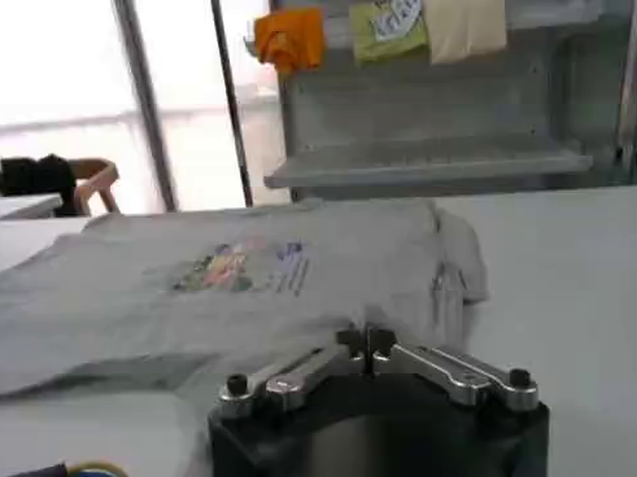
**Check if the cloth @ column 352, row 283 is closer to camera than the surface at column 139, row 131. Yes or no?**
yes

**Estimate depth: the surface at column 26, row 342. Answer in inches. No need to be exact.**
15 in

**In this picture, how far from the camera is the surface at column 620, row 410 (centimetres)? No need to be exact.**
22 cm

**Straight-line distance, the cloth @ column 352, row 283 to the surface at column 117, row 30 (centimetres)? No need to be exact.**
191 cm

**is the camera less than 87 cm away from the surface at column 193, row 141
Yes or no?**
no

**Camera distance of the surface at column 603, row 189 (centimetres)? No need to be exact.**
59 cm

